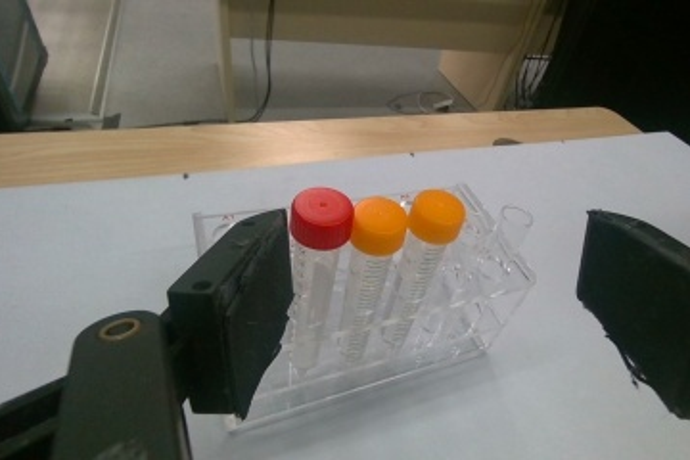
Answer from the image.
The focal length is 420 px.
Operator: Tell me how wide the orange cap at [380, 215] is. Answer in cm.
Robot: About 1.8 centimetres.
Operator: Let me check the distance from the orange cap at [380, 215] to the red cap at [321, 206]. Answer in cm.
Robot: About 2.2 centimetres.
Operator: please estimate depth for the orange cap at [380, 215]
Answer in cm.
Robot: About 14.8 centimetres.
